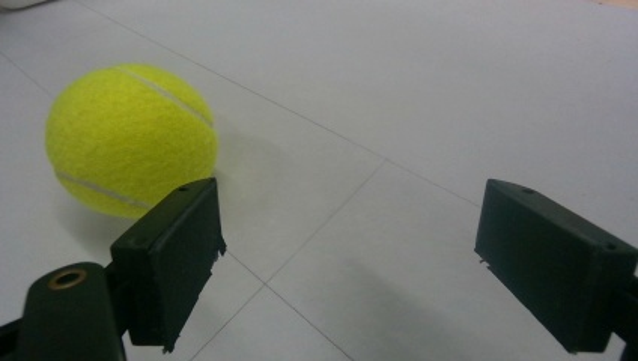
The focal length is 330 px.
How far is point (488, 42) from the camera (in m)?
0.264
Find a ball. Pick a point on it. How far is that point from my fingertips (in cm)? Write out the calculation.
Where the fingertips would meet: at (344, 199), depth ≈ 11.2 cm
Ball: at (130, 139), depth ≈ 11.8 cm
Forward = object depth − fingertip depth = 11.8 − 11.2 = 0.6 cm
Right of the fingertips ≈ -7.7 cm
Down from the fingertips ≈ -2.1 cm
Distance = √(forward² + right² + down²) = √(0.6² + (-7.7)² + (-2.1)²) = 8.0 cm
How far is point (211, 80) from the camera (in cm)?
24.0
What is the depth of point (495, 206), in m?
0.087
